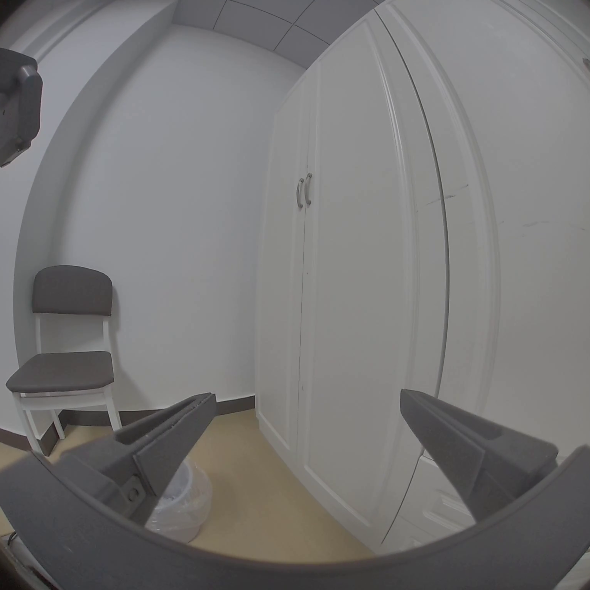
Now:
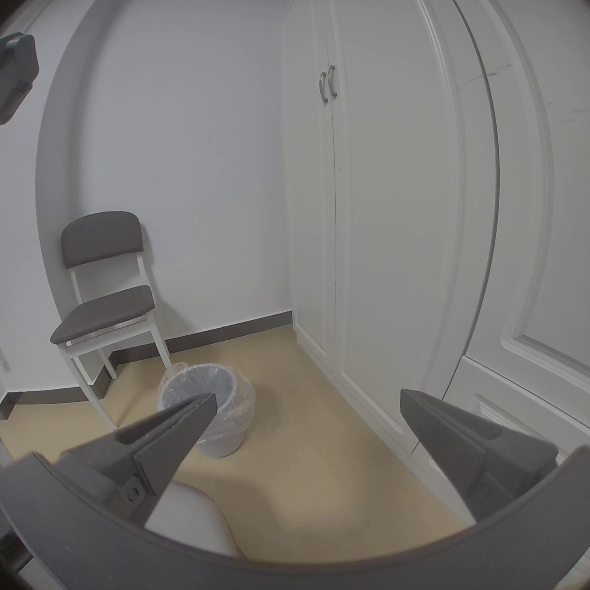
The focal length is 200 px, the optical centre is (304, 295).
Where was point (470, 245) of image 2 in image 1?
[422, 359]
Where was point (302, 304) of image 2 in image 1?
[265, 391]
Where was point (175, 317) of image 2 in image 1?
[132, 389]
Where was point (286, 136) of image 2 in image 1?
[263, 229]
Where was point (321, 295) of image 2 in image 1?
[285, 388]
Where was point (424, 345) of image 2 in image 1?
[384, 446]
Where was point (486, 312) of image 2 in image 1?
hidden
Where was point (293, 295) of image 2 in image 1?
[256, 381]
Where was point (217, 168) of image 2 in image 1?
[196, 248]
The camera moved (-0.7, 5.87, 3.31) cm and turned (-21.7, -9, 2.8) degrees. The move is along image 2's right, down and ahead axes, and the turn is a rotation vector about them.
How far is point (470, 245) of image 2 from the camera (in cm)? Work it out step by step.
Match in image 1: (422, 359)
Lens distortion: too large to triangulate
Estimated depth ≈ 24.0 cm
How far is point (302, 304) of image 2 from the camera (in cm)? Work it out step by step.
Match in image 1: (265, 391)
Lens distortion: too large to triangulate
Estimated depth ≈ 89.5 cm
